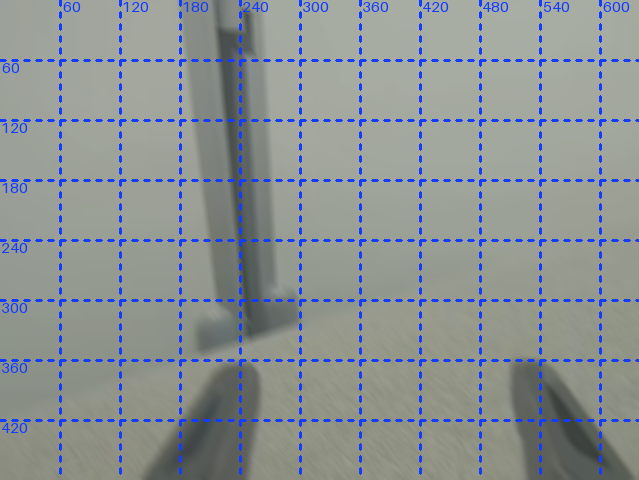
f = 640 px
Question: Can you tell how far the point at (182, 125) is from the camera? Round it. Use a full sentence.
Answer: The depth of the point at (182, 125) is 58 cm.

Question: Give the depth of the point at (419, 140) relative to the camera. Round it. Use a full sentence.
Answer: The camera is separated from the point at (419, 140) by 72 cm.

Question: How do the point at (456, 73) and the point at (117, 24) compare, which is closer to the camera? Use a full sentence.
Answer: Of the point at (456, 73) and the point at (117, 24), the one in front from the camera's view is the point at (117, 24).

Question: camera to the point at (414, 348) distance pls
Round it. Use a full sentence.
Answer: The distance between the lens and the point at (414, 348) is 32 cm.

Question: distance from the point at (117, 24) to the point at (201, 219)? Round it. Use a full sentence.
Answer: The straight-line distance between the point at (117, 24) and the point at (201, 219) is 17 cm.

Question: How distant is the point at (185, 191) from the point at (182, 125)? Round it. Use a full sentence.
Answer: Taking depth into account, the point at (182, 125) and the point at (185, 191) are 6 cm apart.

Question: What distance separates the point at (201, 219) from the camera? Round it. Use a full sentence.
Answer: The camera depth at the point at (201, 219) is 61 cm.

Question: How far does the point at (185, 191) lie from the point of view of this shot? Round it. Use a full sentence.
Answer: The estimated depth of the point at (185, 191) from the camera is 59 cm.

